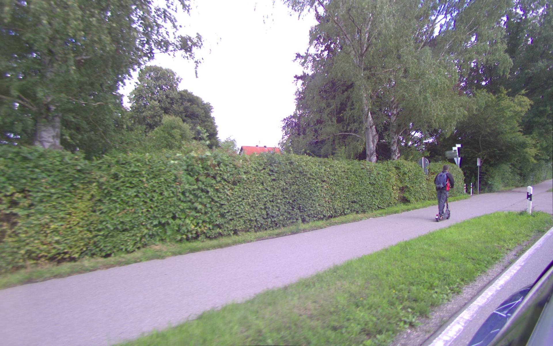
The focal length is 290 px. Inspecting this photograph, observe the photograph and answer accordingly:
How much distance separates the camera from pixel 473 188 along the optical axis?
990 inches

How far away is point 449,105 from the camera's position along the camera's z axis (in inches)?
704

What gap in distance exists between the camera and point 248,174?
8.25m

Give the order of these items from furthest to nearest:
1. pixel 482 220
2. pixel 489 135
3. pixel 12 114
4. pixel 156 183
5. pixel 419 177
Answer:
pixel 489 135 > pixel 419 177 > pixel 482 220 > pixel 12 114 > pixel 156 183

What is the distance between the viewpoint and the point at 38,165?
545 centimetres

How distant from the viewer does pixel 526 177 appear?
34330mm

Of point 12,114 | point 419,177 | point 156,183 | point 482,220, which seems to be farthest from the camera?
point 419,177

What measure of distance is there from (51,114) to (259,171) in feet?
17.9

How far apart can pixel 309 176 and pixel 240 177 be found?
9.16 ft

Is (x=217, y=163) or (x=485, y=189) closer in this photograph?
(x=217, y=163)

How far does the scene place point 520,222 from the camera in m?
8.25

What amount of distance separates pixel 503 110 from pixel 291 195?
21557mm

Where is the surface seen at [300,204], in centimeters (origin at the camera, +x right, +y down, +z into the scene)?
(92, 113, 950)

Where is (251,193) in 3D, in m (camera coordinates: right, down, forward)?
(-0.61, 0.67, 8.21)

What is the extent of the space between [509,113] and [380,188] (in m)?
16.6

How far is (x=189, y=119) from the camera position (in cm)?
5259

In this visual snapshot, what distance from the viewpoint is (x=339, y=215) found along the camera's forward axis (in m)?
11.2

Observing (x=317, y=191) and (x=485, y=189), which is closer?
(x=317, y=191)

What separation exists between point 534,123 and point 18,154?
40.3 m

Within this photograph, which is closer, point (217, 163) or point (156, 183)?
point (156, 183)

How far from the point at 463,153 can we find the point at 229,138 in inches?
919

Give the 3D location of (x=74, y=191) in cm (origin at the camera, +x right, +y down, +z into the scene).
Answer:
(-401, 42, 579)

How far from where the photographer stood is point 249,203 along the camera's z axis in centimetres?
826
